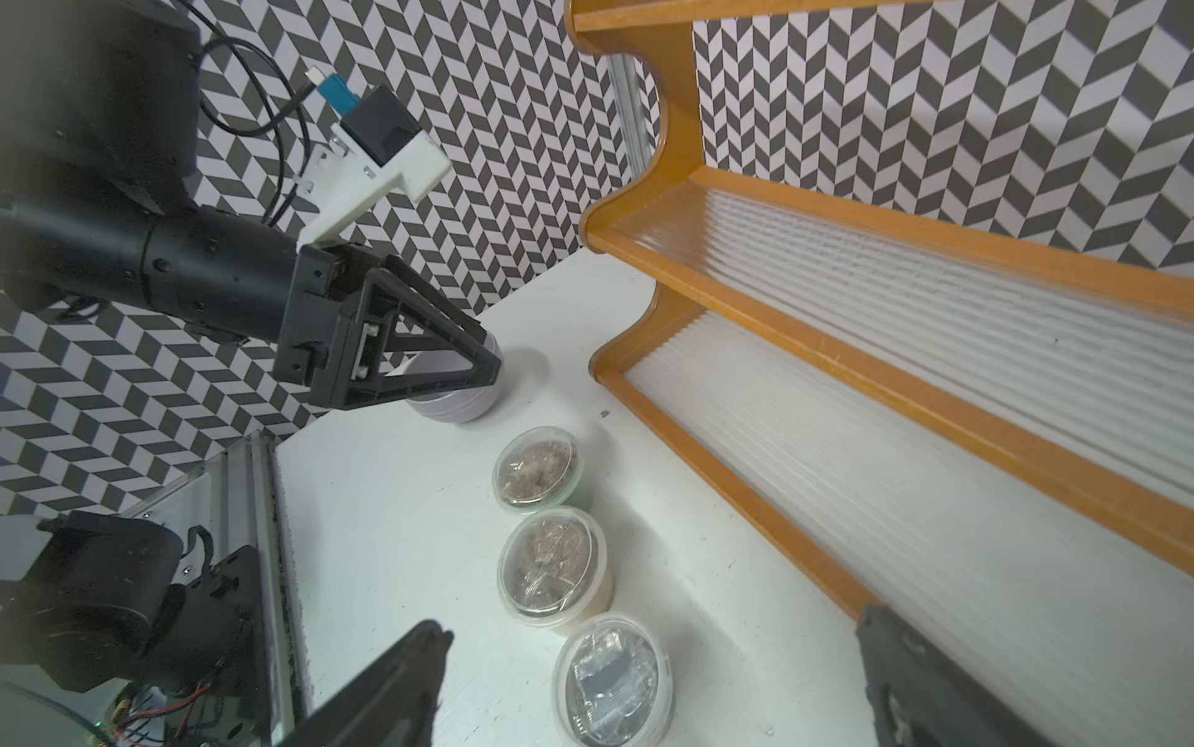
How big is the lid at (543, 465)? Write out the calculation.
True size ≈ 7.4 cm
Edges: (493, 478), (578, 457)
Size in the image = sqrt((578 - 493)^2 + (478 - 457)^2) = 88 px
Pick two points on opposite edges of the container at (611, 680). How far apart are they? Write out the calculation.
True size ≈ 7.0 cm
Edges: (552, 680), (671, 680)
Size in the image = 671 - 552 = 119 px
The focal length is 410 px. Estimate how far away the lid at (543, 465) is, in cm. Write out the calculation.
Depth = focal length * true size / size in the image = 410 * 7.4 / 88 = 34.5 cm
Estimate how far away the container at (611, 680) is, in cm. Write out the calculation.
Depth = focal length * true size / size in the image = 410 * 7.0 / 119 = 24.1 cm
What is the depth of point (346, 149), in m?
0.223
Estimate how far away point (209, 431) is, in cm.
54.7
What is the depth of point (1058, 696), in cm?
22.7
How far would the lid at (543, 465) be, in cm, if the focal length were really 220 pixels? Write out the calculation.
Depth = focal length * true size / size in the image = 220 * 7.4 / 88 = 18.5 cm
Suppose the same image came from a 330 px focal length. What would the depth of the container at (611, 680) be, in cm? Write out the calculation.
Depth = focal length * true size / size in the image = 330 * 7.0 / 119 = 19.4 cm
